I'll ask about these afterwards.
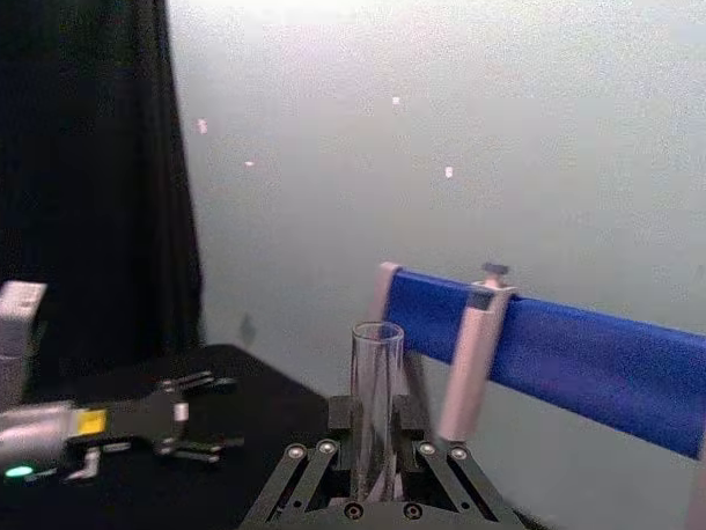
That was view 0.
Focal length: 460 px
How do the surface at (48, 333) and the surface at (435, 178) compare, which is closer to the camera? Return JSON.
{"answer": "surface at (435, 178)"}
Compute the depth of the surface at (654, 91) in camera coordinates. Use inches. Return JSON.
{"answer_in": 13.6}
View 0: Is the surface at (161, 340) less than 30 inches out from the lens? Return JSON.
{"answer": false}
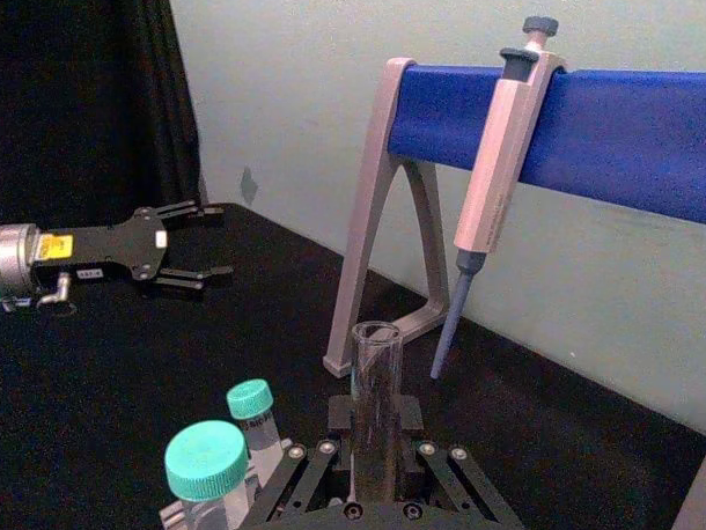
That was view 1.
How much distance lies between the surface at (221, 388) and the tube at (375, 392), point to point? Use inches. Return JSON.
{"answer_in": 12.3}
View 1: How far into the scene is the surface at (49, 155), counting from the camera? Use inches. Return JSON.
{"answer_in": 32.9}
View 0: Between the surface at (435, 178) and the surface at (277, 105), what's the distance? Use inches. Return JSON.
{"answer_in": 13.2}
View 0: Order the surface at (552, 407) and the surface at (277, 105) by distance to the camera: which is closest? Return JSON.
{"answer": "surface at (552, 407)"}
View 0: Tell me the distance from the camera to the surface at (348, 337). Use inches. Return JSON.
{"answer_in": 26.7}
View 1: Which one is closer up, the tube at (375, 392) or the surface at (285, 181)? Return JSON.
{"answer": "tube at (375, 392)"}
